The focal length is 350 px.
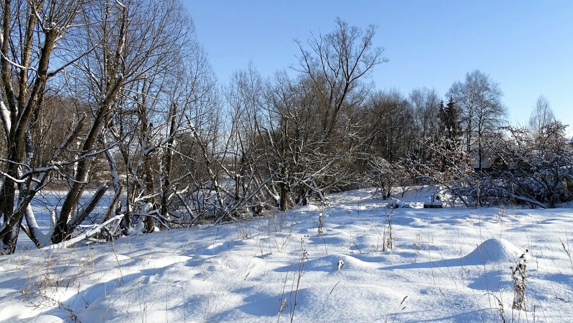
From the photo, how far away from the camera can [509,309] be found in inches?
86.0

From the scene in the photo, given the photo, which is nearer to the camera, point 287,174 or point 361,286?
point 361,286

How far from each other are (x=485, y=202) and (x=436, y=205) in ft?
7.62

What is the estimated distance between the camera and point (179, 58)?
26.6 feet

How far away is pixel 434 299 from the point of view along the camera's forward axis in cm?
242

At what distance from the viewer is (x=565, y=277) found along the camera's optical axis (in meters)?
2.67

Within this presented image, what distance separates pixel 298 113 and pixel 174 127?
538cm

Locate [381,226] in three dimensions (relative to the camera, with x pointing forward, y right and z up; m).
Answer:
(5.69, 1.56, -1.05)

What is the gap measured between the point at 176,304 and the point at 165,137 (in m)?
6.43

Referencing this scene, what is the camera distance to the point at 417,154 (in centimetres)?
1920

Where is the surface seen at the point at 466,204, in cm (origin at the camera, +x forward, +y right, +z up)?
(993, 520, -125)

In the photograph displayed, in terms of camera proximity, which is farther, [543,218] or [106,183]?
[106,183]

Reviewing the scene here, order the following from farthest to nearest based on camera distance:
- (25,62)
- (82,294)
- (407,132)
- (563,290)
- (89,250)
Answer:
(407,132), (25,62), (89,250), (82,294), (563,290)

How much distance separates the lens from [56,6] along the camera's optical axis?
6295mm

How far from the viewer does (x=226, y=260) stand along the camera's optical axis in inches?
153

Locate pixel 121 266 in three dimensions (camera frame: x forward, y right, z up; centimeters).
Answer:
(405, -182, -116)

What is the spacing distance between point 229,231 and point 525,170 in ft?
32.0

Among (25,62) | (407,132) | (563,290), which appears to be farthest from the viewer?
(407,132)

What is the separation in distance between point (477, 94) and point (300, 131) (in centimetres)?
3092

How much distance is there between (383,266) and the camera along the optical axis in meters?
3.45

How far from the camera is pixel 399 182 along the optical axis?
636 inches

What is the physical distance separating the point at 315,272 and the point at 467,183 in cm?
973

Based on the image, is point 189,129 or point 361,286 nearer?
point 361,286
